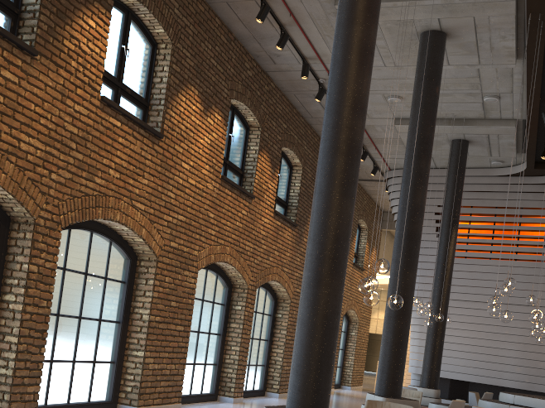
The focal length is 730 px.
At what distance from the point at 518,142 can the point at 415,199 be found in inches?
261

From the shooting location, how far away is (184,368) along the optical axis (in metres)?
11.2

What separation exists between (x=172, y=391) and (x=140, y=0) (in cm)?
557

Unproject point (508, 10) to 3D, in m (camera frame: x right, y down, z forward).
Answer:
(3.07, -2.49, 10.37)

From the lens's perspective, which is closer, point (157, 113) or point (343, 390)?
point (157, 113)

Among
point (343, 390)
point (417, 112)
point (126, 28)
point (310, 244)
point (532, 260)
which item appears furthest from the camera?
point (343, 390)

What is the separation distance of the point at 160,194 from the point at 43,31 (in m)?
3.13

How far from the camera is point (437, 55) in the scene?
11115 mm

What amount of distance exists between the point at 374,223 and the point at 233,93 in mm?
12886

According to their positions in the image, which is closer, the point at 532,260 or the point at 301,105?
the point at 301,105

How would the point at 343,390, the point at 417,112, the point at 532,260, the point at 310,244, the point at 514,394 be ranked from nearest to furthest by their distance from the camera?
the point at 310,244, the point at 417,112, the point at 514,394, the point at 532,260, the point at 343,390

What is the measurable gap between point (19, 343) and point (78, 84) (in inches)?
117

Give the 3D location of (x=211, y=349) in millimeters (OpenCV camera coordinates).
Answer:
(-1110, 2668, 13204)

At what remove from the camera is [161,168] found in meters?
10.3

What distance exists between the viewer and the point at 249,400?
1465cm

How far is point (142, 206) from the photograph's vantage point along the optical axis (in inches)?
385

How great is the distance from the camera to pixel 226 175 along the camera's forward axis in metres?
13.1

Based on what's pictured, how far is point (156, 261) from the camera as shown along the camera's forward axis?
10.2 metres

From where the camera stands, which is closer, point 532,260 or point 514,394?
point 514,394

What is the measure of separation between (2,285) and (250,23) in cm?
622

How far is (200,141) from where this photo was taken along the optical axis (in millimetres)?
11423

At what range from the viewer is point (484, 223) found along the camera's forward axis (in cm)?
1997

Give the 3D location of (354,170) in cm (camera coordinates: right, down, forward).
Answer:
(70, -28, 656)
